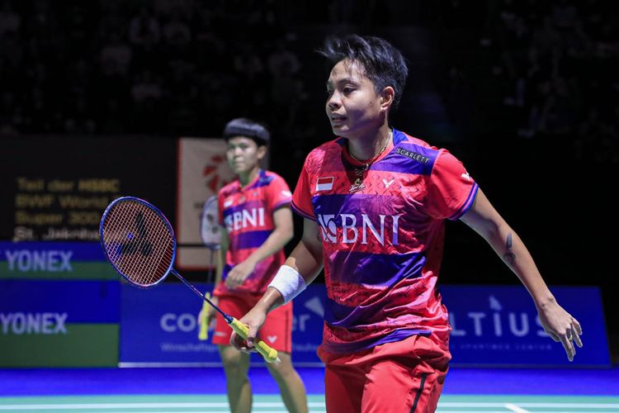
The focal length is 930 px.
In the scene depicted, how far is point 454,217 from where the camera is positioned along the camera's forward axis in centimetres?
279

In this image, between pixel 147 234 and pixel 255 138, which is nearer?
pixel 147 234

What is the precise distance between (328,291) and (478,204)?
539 millimetres

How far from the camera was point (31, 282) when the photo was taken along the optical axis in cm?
835

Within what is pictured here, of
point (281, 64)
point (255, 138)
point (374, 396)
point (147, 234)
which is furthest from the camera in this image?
point (281, 64)

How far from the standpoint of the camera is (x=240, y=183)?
5.20m

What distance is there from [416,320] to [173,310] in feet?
19.6

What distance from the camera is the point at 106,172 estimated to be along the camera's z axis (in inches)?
413

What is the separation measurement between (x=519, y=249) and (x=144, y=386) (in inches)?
197

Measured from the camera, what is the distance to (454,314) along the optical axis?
8.60m

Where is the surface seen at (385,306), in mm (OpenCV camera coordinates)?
(228, 299, 2768)

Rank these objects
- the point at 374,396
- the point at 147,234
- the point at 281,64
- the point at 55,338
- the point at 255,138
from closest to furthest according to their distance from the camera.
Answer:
the point at 374,396 < the point at 147,234 < the point at 255,138 < the point at 55,338 < the point at 281,64

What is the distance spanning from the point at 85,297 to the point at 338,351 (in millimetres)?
6005

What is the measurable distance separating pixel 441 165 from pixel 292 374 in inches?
87.7

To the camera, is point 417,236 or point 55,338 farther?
point 55,338

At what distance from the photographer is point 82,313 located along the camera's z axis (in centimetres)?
838

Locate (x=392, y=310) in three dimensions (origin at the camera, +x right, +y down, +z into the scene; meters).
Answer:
(0.25, 0.31, 2.76)

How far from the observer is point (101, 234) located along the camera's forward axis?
2967 mm

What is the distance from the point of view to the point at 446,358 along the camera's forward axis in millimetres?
2816

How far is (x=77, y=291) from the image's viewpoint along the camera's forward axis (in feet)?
27.6

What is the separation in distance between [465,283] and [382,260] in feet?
24.3

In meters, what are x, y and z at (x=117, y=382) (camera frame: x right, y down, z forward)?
(-1.54, 1.41, 7.43)

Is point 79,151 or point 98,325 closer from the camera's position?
point 98,325
